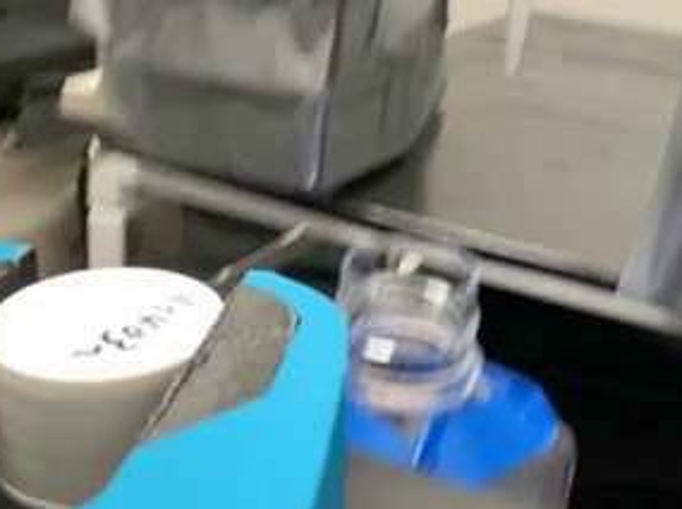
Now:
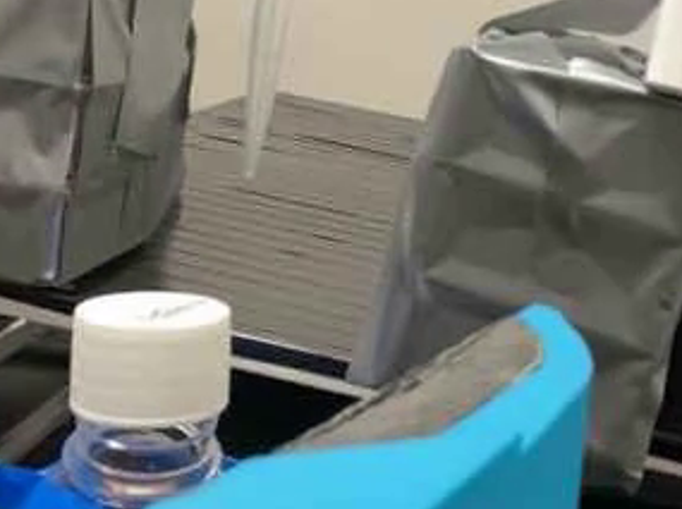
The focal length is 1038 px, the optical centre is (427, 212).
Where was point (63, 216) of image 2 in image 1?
[323, 120]
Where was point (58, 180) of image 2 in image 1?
[318, 82]
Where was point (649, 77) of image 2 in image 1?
out of view
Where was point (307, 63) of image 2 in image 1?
out of view
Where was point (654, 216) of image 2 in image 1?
out of view
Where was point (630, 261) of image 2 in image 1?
out of view
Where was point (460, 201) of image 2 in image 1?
out of view
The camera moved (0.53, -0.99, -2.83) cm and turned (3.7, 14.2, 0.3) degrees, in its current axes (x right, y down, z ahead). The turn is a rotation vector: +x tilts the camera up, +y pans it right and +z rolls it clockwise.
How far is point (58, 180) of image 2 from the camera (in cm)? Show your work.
In image 1: (318, 82)
Lens distortion: small
Without the rotation = (318, 82) rotated by (-3.7, -14.2, -0.3) degrees = (46, 146)
Shift in y = 146 - 180 = -34 px
Pixels from centre = 146 - 212 = -66 px
Depth = (focal length × move down - pixels from centre × move ahead) / shift = (1038 × (-0.99) - (-66) × (-2.83)) / (-34) = (-1027.62 - 186.78) / (-34) = -1214.4 / (-34) = 35.7 cm
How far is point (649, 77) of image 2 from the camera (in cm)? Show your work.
In image 1: out of view, so can't triangulate
Estimated depth ≈ 28.0 cm
